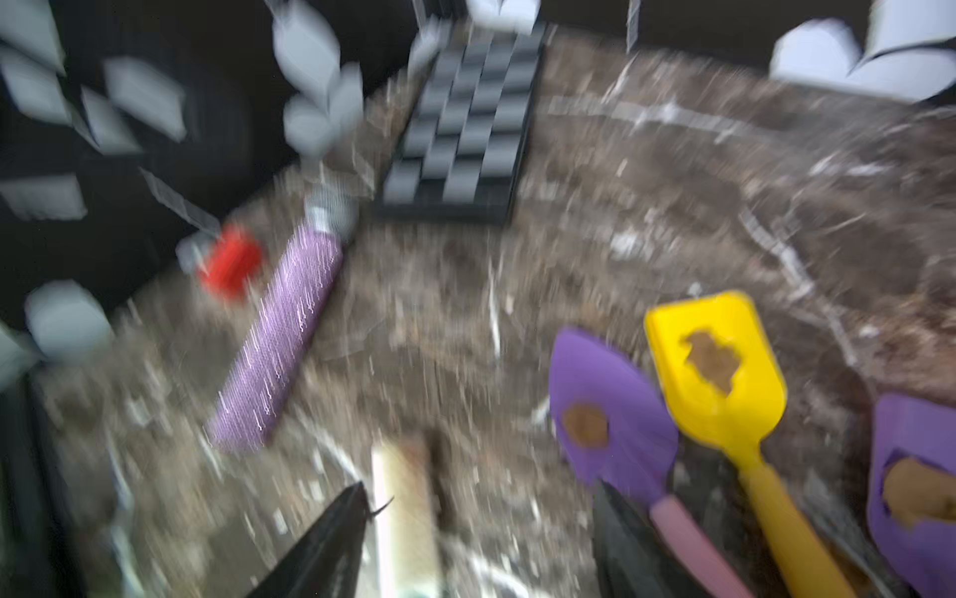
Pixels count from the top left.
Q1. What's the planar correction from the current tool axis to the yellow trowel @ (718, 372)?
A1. Right: 6.0 inches and down: 1.6 inches.

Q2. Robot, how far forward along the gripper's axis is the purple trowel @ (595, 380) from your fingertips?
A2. 4.9 inches.

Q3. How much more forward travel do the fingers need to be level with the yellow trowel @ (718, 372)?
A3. 4.4 inches.

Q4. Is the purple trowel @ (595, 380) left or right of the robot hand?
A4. Right.

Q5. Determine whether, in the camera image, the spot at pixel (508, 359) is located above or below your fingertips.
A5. Above.

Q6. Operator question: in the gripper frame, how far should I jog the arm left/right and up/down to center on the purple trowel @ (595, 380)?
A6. Right: 3.3 inches and down: 2.3 inches.

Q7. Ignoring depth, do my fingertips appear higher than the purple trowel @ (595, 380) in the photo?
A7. No.

